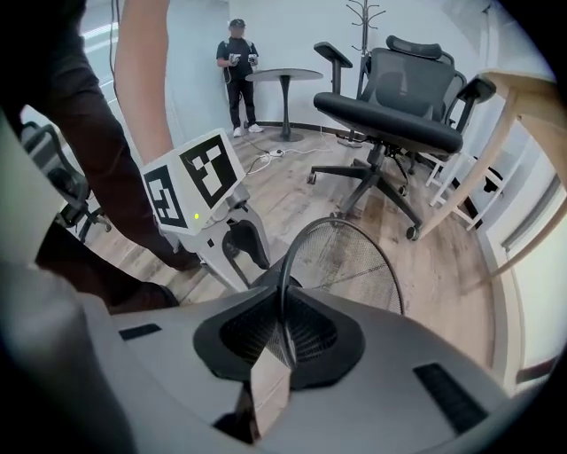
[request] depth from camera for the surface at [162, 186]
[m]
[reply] 0.082 metres or so.
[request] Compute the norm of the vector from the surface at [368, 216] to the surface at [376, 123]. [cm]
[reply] Around 44.7 centimetres.
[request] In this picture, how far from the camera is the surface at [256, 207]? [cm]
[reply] The camera is 68.1 centimetres from the surface at [256, 207].
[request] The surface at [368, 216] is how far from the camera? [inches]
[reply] Roughly 24.1 inches.
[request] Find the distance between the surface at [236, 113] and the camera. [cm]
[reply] Depth: 164.6 centimetres.
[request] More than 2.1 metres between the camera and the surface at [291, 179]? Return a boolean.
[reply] False
